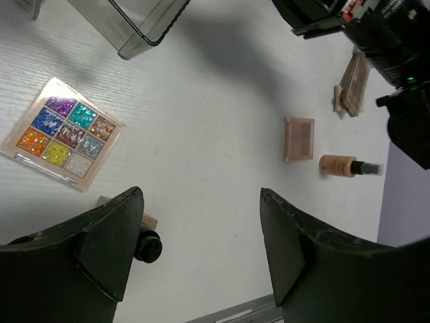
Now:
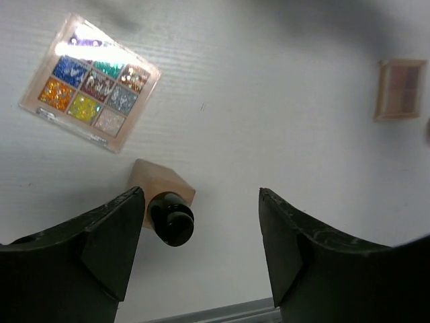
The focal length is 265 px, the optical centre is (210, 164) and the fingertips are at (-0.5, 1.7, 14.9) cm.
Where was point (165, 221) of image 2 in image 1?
[140, 244]
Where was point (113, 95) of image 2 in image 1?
[84, 143]
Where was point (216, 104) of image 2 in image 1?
[167, 150]
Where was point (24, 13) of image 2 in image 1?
[9, 74]
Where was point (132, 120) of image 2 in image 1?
[99, 163]
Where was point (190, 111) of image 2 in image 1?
[146, 155]
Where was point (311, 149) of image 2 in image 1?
[239, 183]
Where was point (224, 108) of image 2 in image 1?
[173, 153]
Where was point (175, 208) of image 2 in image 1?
[146, 234]
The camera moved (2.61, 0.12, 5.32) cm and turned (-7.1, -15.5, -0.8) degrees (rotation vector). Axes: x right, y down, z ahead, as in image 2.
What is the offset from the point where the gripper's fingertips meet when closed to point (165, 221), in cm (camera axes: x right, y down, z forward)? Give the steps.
Match in image 1: (140, 244)
Lens distortion: small
Without the rotation = (140, 244) rotated by (7.1, 15.5, 0.8) degrees = (213, 207)
Parallax in x = 213 - 165 = 48 px
Pixels from centre = 213 - 210 = 3 px
Depth = (focal length * move right - pixels from centre * move ahead) / parallax = (265 * 2.61 - 3 * 5.32) / 48 = (691.65 - 15.96) / 48 = 675.69 / 48 = 14.1 cm
Right of the camera = (x - centre x) * depth / focal length = (165 - 210) * 14.1 / 265 = -2.4 cm
Down from the camera = (y - centre y) * depth / focal length = (221 - 164) * 14.1 / 265 = 3.0 cm
Offset = (right, down, depth) - fingertips = (-2.4, 3.0, 14.1) - (-0.5, 1.7, 14.9) = (-1.9, 1.3, -0.8) cm
Between the fingers? yes
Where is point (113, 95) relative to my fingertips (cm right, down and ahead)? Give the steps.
Match in image 1: (84, 143)
Lens distortion: small
Without the rotation = (84, 143) rotated by (7.1, 15.5, 0.8) degrees = (163, 111)
Parallax in x = 163 - 113 = 50 px
Pixels from centre = 163 - 210 = -47 px
Depth = (focal length * move right - pixels from centre * move ahead) / parallax = (265 * 2.61 - (-47) * 5.32) / 50 = (691.65 - (-250.04)) / 50 = 941.69 / 50 = 18.8 cm
Right of the camera = (x - centre x) * depth / focal length = (113 - 210) * 18.8 / 265 = -6.9 cm
Down from the camera = (y - centre y) * depth / focal length = (95 - 164) * 18.8 / 265 = -4.9 cm
Offset = (right, down, depth) - fingertips = (-6.9, -4.9, 18.8) - (-0.5, 1.7, 14.9) = (-6.4, -6.6, 3.9) cm
Between the fingers? no
